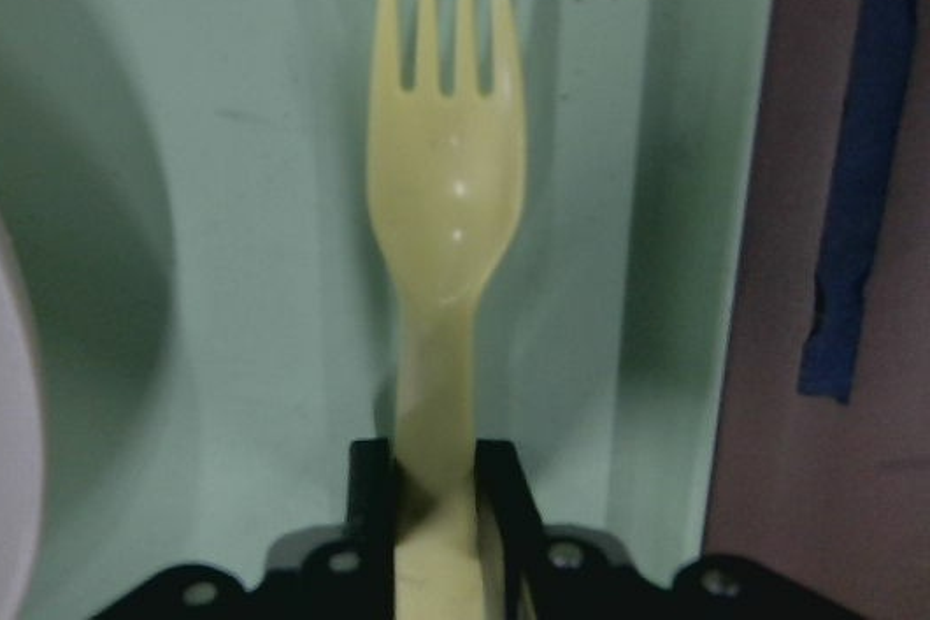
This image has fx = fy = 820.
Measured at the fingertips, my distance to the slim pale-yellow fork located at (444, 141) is 7.3 cm.
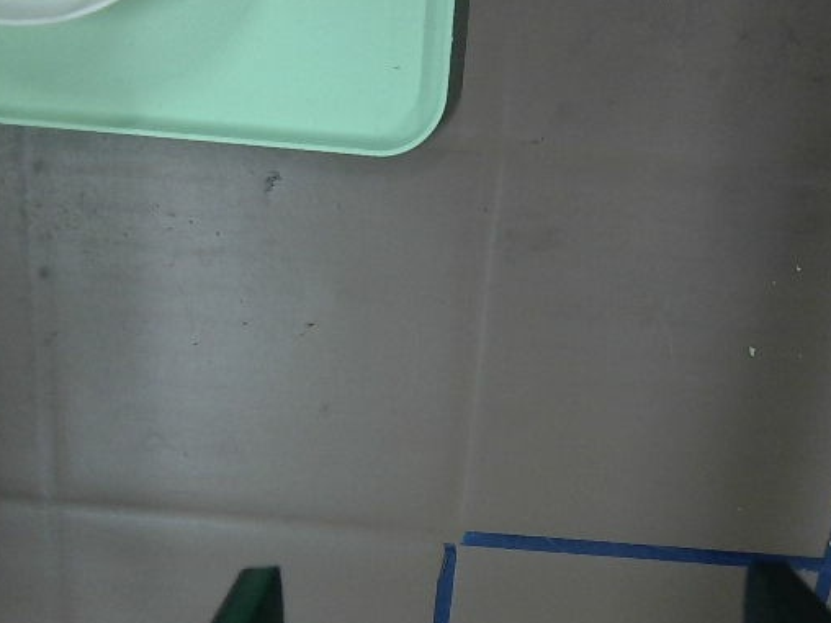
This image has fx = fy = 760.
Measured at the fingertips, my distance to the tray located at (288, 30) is 31.4 cm.
